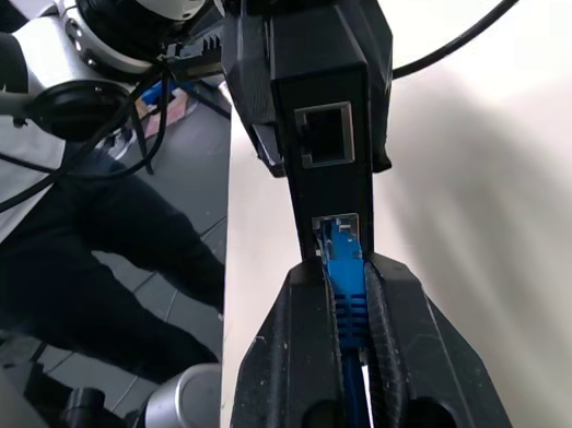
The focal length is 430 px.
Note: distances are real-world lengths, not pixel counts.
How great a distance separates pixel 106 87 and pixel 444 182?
21.5 cm

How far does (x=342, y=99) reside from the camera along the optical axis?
0.296 ft

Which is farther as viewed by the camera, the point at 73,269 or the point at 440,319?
the point at 73,269

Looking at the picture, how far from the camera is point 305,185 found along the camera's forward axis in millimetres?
97

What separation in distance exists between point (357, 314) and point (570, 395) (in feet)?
0.390

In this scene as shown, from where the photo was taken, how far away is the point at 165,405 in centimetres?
37.7

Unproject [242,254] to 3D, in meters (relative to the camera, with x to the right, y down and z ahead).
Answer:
(-0.029, 0.027, 0.288)

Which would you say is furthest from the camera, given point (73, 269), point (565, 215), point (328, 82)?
point (73, 269)

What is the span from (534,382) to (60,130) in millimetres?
308

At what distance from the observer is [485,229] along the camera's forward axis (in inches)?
8.08

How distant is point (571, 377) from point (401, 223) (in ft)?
0.349

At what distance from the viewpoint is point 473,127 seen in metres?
0.250

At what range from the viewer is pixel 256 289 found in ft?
0.855

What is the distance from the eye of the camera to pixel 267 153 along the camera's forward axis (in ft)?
0.347

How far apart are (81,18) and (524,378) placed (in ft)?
0.942

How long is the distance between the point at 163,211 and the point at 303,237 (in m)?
0.873

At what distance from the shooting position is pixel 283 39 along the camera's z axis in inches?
3.99

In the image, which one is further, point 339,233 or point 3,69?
point 3,69

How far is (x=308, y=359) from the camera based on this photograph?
2.43 inches

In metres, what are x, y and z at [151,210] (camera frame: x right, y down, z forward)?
(-0.281, -0.008, 0.914)

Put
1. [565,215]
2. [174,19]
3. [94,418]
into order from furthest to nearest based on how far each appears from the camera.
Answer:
[94,418] > [174,19] > [565,215]

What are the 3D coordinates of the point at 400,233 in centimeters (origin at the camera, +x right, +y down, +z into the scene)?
(6.1, 1.0, 22.9)

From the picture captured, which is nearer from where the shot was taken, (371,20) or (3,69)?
(371,20)
